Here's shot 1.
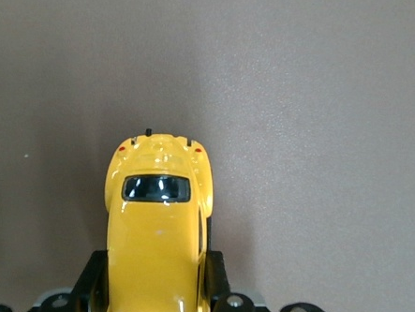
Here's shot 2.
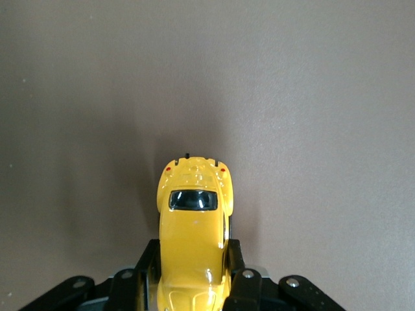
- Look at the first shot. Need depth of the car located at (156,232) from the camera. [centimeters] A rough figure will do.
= 13
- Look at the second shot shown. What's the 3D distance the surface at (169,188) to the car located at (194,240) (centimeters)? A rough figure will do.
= 3
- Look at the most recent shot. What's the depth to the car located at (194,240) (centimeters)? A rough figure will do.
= 13
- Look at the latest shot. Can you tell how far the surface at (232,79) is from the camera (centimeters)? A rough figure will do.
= 15
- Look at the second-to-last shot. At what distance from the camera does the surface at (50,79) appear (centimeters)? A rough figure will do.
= 16
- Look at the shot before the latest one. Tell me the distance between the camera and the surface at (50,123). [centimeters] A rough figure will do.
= 16
